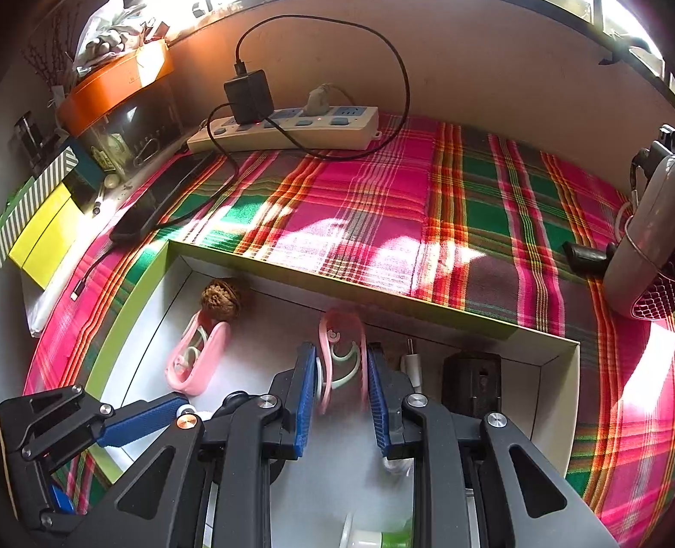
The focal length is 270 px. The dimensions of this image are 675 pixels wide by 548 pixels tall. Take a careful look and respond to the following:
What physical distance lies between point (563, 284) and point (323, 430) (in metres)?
0.18

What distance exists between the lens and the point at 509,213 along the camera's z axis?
0.592 ft

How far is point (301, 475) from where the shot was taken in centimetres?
9.6

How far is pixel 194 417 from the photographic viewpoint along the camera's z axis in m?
0.06

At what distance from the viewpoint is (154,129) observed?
1.117 feet

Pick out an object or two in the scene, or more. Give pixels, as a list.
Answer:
- orange box (121, 89)

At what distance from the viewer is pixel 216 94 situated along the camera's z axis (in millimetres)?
353

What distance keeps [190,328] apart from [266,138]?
228 mm

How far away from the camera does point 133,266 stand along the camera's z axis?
0.19 metres

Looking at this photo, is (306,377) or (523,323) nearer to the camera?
(306,377)

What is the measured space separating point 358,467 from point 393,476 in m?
0.02

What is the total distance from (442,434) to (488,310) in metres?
0.10

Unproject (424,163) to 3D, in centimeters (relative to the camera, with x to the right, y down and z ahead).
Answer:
(8.2, -10.6, 22.6)

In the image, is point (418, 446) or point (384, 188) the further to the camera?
point (384, 188)

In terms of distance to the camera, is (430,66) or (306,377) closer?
(306,377)

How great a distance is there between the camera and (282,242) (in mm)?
180

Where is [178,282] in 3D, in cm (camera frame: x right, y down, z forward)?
(-11.1, 0.5, 16.2)

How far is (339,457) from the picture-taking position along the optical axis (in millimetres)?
100
